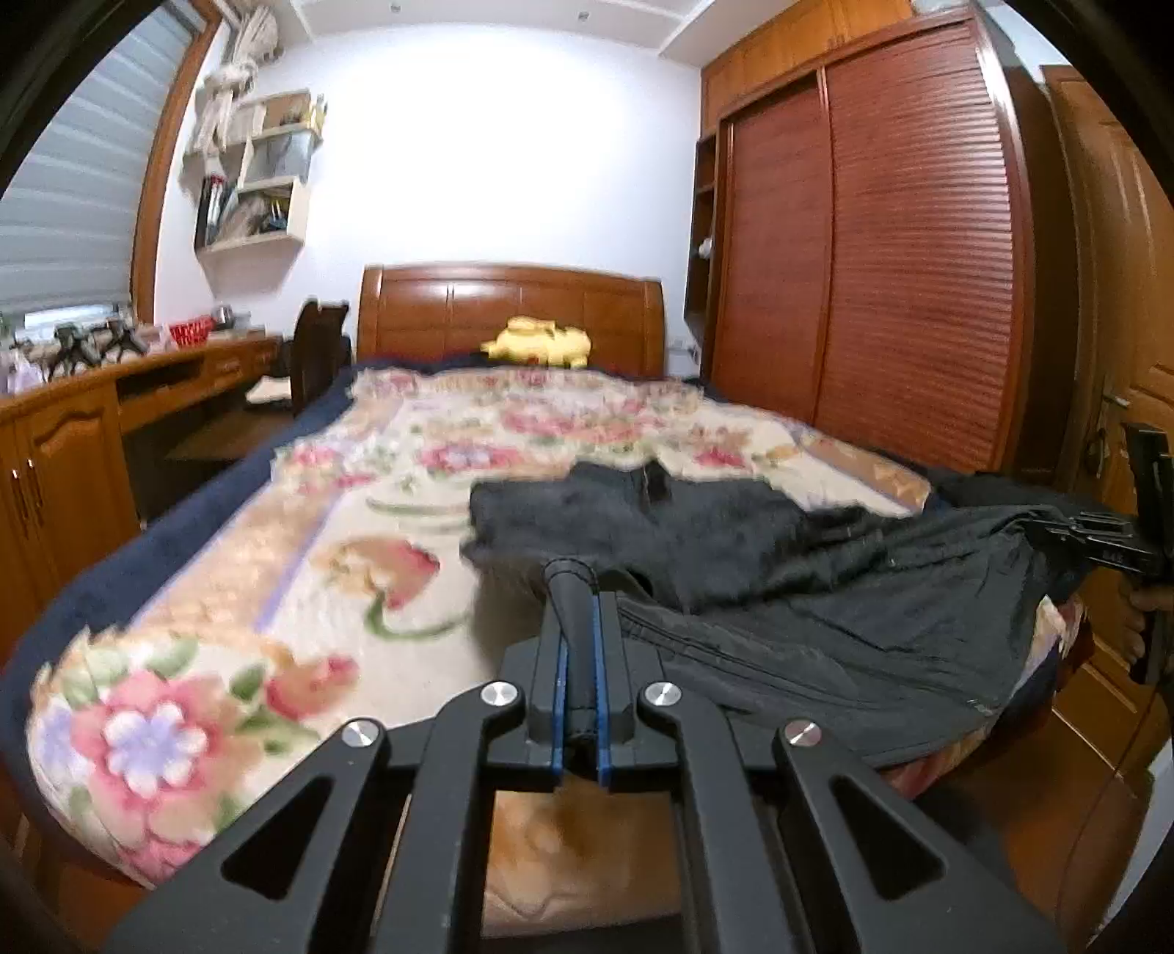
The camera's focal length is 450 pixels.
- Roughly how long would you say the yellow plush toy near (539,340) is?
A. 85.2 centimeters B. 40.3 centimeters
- B
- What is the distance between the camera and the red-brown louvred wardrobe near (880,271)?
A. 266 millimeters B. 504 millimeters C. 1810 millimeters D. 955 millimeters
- D
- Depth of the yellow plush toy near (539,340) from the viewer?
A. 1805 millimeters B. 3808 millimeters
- A
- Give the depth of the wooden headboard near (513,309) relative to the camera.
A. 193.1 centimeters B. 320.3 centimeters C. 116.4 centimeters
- A
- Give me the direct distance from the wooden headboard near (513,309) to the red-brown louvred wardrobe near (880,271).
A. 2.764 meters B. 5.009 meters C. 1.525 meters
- C
